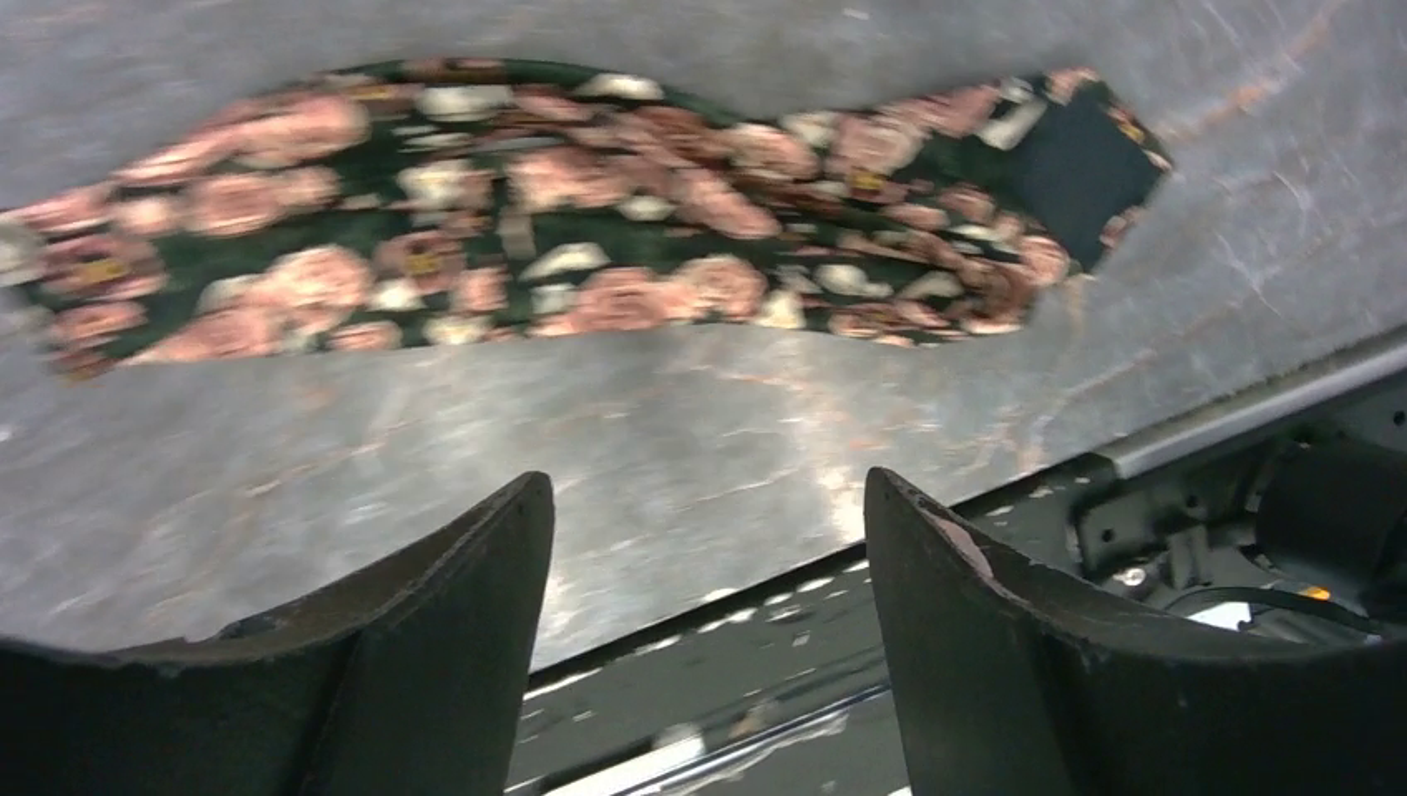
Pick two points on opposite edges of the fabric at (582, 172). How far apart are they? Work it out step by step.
Real size ≈ 8.7 cm
Edge pixels: (579, 67), (589, 332)
Apparent size = sqrt((589 - 579)^2 + (332 - 67)^2) = 265 px
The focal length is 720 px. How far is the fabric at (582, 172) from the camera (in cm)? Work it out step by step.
Depth = focal length * real size / apparent size = 720 * 8.7 / 265 = 23.6 cm
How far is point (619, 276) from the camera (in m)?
0.253
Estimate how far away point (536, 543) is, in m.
0.134
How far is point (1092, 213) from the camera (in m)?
0.276
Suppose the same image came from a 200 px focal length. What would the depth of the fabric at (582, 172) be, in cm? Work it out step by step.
Depth = focal length * real size / apparent size = 200 * 8.7 / 265 = 6.6 cm
